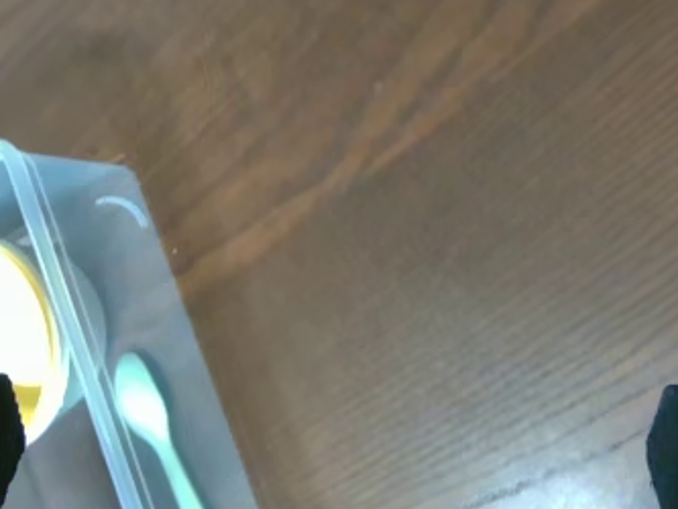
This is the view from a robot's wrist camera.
Operator: So is the container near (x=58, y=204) left of the fingers, or right of them?
[A] right [B] left
Robot: B
Operator: How far away along the pointing direction is the container from the gripper fingertips?
[A] 0.33 meters [B] 0.21 meters
Robot: B
